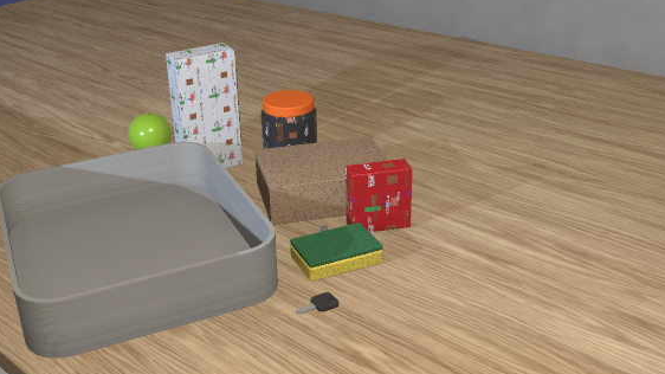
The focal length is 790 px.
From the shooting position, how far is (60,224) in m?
0.995

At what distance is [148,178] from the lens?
106.1 cm

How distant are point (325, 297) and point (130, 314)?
207 millimetres

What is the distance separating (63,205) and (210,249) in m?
0.232

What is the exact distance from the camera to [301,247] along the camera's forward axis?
0.899 metres

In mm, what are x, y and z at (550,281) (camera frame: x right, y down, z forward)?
(235, 101, 882)

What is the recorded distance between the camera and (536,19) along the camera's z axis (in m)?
1.552

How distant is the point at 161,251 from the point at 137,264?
3.6 cm

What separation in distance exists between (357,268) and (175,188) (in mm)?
316

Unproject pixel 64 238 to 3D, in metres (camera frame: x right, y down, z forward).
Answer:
(-0.335, 0.065, 0.963)

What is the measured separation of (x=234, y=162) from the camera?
3.753 feet

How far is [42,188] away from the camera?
99.9 centimetres

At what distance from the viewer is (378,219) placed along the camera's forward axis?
0.970 m

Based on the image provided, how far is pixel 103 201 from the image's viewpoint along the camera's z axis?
104.6cm

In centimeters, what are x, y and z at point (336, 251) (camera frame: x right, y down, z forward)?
(0.4, 7.2, 89.2)

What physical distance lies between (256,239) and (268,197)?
0.300 feet

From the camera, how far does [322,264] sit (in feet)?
2.876
